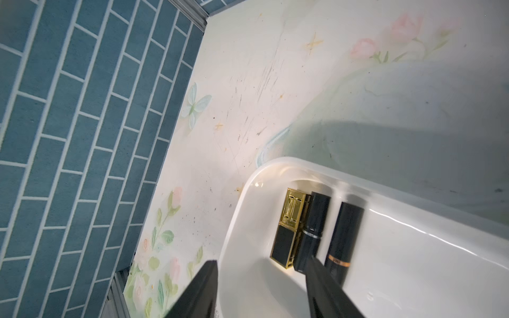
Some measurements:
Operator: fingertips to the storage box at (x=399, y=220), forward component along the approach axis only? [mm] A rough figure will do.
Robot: That'd be 56mm.
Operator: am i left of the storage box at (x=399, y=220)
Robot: yes
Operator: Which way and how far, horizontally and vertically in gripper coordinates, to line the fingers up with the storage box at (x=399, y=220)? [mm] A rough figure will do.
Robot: It's 121mm right and 20mm down in the gripper's frame.
